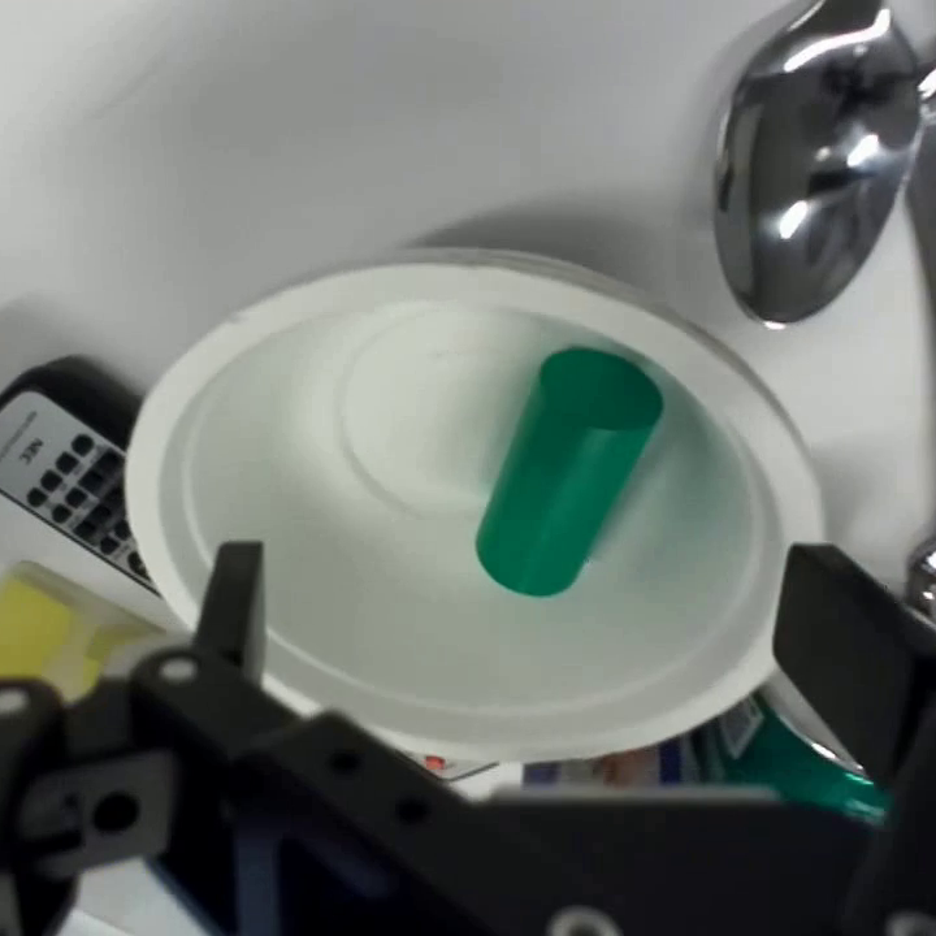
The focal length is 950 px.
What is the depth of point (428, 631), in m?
0.285
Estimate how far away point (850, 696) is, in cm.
13.7
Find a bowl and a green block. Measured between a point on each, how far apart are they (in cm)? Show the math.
Bowl: at (346, 585), depth ≈ 28.0 cm
Green block: at (567, 473), depth ≈ 23.2 cm
Offset in the image plane ≈ 6.3 cm
Depth offset = 28.0 − 23.2 = 4.8 cm
Distance = √(offset in the image plane² + depth offset²) = √(6.3² + 4.8²) = 7.9 cm
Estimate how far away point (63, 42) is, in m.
0.218
